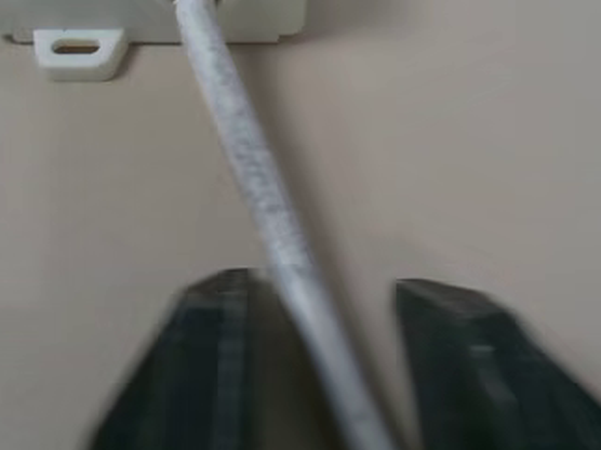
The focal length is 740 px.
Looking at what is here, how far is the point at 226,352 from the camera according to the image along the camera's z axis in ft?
0.243

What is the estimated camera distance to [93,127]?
0.139 m

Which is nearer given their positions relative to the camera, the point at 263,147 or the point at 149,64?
the point at 263,147

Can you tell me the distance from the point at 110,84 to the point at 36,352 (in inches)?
2.22

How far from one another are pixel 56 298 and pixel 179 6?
5.4cm

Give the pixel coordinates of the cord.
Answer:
(239, 142)

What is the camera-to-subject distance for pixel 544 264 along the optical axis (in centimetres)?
12.8

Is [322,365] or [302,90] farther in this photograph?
[302,90]

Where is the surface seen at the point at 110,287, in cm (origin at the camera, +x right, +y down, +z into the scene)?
(-3.2, 1.0, 12.2)

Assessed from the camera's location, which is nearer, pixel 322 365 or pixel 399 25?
pixel 322 365

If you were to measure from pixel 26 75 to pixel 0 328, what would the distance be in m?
0.055

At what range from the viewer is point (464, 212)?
0.434 feet

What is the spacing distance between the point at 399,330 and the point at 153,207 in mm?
54

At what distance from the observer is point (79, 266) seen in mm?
124

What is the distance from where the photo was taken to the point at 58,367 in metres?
0.114

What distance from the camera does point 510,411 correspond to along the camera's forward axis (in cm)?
7.0

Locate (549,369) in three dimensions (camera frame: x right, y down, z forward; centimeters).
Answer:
(2.5, 1.5, 7.6)

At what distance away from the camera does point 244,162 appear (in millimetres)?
104
